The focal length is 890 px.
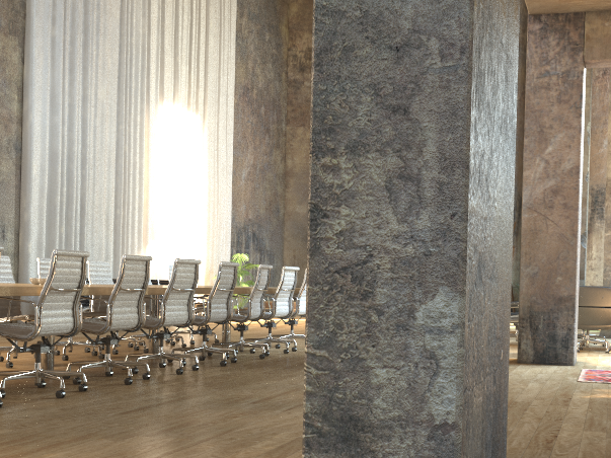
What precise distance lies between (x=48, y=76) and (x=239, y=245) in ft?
28.1

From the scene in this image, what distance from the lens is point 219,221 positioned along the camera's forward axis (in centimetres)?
2092

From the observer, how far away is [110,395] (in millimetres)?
6317

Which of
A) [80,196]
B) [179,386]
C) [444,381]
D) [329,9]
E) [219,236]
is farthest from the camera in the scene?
[219,236]

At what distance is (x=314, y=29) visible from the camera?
99.1 inches

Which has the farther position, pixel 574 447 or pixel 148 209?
pixel 148 209

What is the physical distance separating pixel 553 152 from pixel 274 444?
6293 millimetres

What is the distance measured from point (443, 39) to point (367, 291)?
70 centimetres

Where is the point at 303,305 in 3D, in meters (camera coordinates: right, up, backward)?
(-0.02, -0.99, -11.42)

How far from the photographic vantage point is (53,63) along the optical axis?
15.0m

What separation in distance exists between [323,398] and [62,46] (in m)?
13.7

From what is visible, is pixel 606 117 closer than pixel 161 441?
No

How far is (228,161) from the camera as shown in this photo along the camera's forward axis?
21.4 meters

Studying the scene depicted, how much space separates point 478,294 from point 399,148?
50 centimetres

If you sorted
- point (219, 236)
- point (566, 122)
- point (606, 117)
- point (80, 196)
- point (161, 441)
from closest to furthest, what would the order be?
point (161, 441) → point (566, 122) → point (80, 196) → point (219, 236) → point (606, 117)

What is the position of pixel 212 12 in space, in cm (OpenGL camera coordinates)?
(-207, 481, -2059)

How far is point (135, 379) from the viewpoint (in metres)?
7.37

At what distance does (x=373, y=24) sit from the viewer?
2460mm

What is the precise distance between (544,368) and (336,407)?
7.23 m

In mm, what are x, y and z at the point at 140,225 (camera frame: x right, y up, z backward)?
(-3176, 50, -17432)

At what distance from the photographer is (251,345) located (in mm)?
9689

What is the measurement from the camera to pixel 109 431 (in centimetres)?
484

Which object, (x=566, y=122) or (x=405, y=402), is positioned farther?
(x=566, y=122)
